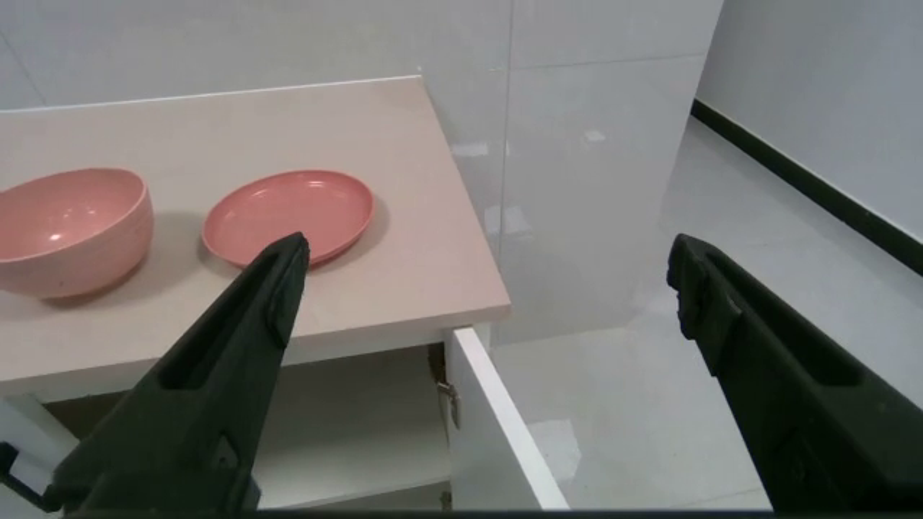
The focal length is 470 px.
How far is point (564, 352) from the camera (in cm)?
127.6
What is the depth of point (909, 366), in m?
1.208
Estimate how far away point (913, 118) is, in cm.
136.2
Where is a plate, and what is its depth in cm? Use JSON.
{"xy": [315, 202], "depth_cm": 52.0}
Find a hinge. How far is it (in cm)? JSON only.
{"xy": [447, 389], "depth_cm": 46.8}
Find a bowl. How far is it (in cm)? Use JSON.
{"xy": [78, 214], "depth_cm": 45.6}
